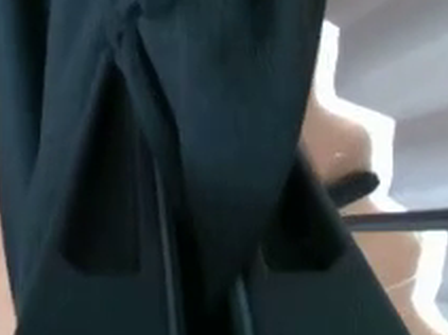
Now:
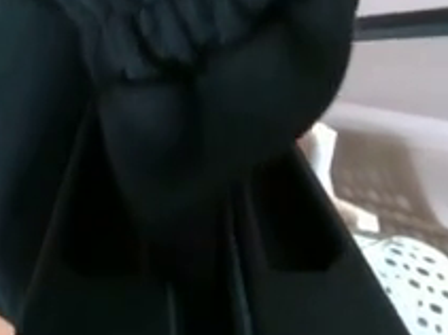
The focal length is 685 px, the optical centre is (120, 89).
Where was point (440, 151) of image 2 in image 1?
out of view
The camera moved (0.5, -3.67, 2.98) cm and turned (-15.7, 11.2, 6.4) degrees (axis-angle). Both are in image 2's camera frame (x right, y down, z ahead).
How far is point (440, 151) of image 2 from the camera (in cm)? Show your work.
Same point in image 1: out of view, so can't triangulate
Estimated depth ≈ 100.0 cm
